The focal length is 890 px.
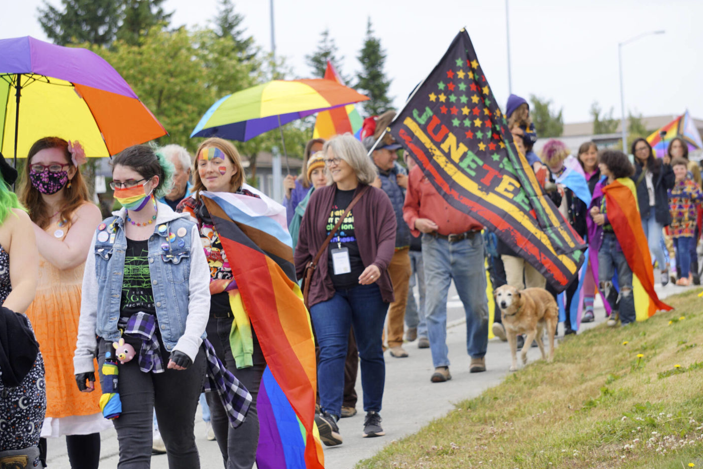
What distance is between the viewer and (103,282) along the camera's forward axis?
164 inches

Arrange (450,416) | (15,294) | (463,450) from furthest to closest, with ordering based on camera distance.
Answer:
(450,416), (463,450), (15,294)

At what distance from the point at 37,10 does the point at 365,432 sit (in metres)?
53.1

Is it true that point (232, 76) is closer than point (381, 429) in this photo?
No

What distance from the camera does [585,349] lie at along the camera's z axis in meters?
9.19

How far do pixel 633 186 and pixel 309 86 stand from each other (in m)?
4.62

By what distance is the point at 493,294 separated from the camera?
10104 millimetres

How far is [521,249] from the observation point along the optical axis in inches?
314

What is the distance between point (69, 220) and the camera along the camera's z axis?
491 centimetres

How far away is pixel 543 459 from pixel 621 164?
6445 millimetres

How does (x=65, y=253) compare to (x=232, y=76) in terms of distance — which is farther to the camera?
(x=232, y=76)

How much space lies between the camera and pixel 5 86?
573 centimetres

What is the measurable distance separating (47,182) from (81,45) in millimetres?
38664

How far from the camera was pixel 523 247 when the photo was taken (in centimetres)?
799

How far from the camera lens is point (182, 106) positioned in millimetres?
33071

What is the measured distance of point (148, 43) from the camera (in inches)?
1319

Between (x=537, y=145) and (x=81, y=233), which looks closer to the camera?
(x=81, y=233)

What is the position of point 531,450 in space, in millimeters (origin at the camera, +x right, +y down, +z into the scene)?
(1070, 1281, 5254)

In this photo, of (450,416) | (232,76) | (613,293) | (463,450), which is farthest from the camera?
(232,76)

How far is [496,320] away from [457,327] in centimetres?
164

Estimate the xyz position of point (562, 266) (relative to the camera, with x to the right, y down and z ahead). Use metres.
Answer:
(1.97, 0.30, 8.26)

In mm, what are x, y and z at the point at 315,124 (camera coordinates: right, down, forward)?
(-454, -1378, 11179)

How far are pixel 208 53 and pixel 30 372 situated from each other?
33.4 meters
